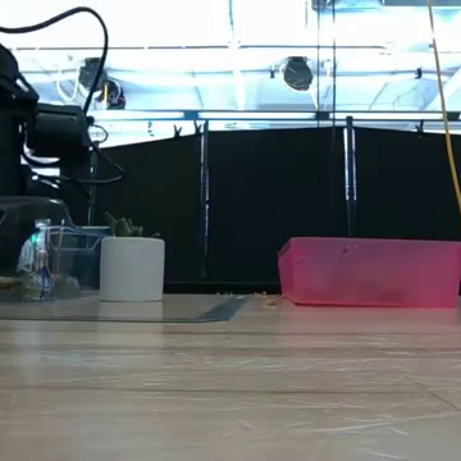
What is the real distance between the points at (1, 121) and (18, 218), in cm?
13.4
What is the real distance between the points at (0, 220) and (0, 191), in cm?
5.9
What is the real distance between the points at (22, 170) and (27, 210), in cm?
9.5
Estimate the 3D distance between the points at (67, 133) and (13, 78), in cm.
7.9
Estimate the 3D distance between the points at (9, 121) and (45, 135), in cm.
3.9
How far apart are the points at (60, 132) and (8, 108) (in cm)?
8.9
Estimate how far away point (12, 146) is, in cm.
48.1
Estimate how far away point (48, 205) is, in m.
0.445
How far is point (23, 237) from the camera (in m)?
0.485
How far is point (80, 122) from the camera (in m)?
0.525
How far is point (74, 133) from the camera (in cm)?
51.6
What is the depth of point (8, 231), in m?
0.456
